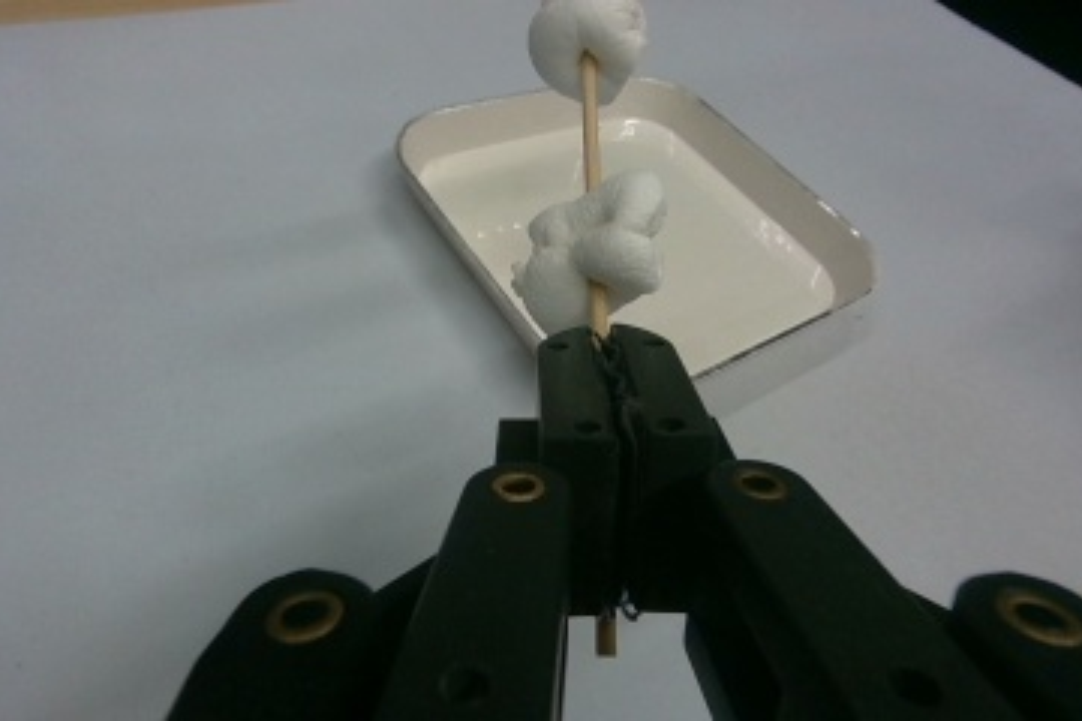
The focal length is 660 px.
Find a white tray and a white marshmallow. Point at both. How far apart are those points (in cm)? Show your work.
White tray: at (770, 265), depth ≈ 26.2 cm
White marshmallow: at (572, 34), depth ≈ 16.8 cm
Difference in the image plane ≈ 9.6 cm
Depth difference = 26.2 - 16.8 = 9.4 cm
Straight-line distance = sqrt(difference in the image plane^2 + depth difference^2) = sqrt(9.6^2 + 9.4^2) = 13.4 cm
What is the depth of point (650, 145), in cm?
30.0
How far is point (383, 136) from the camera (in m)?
0.273
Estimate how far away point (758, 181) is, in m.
0.283
